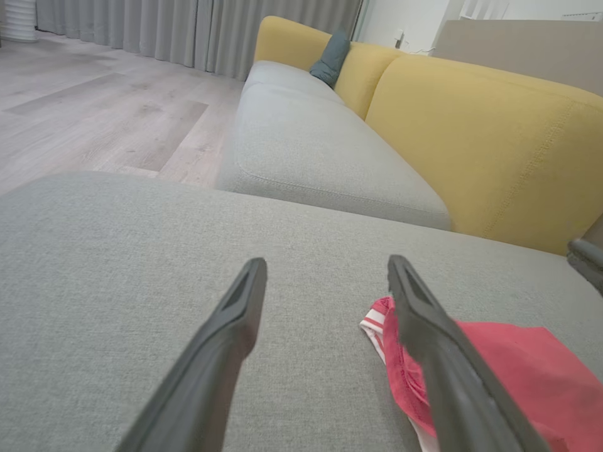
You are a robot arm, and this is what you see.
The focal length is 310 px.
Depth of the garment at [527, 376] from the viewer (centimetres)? 22.3 cm
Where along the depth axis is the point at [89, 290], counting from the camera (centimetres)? 25.2 cm
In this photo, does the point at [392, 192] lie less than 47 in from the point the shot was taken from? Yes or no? yes
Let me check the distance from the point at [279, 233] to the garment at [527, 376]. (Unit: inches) 11.2 in
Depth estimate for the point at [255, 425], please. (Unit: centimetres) 19.3 cm
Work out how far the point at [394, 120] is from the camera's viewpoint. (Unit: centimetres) 126.9 cm
